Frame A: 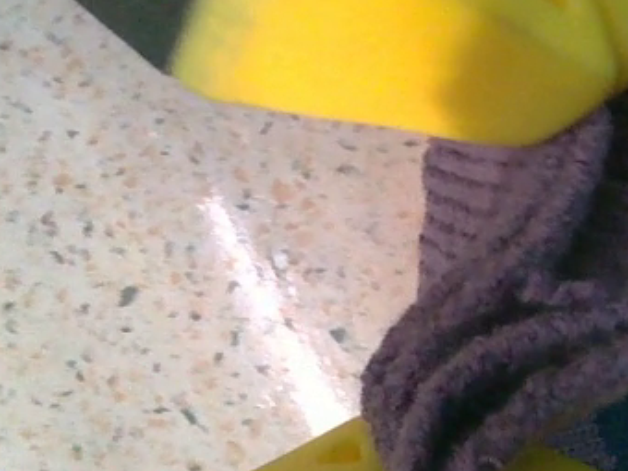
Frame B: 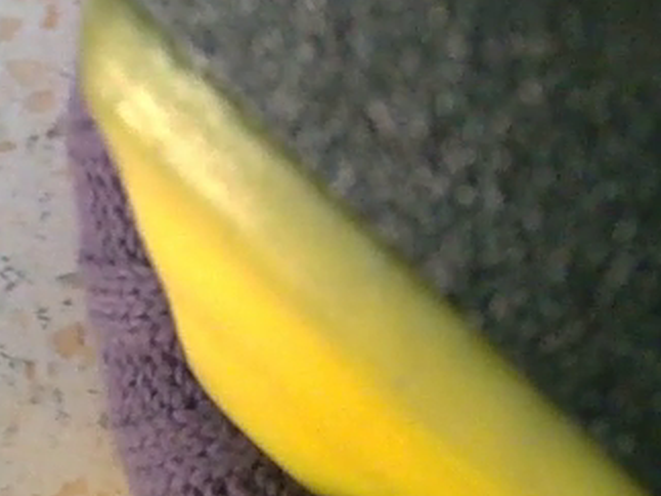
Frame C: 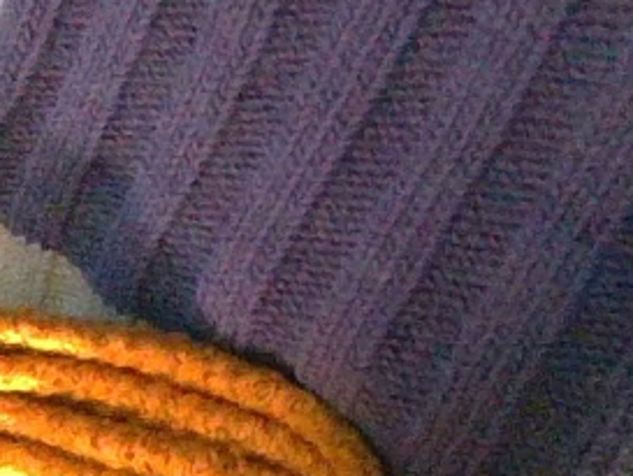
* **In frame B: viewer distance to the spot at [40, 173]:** 3.2 inches.
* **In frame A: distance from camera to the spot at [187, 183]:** 6.1 inches.
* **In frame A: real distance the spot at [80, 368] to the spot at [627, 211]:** 5.0 inches.
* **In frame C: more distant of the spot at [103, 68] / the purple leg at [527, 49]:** The spot at [103, 68].
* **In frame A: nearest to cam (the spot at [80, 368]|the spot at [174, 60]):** The spot at [174, 60].
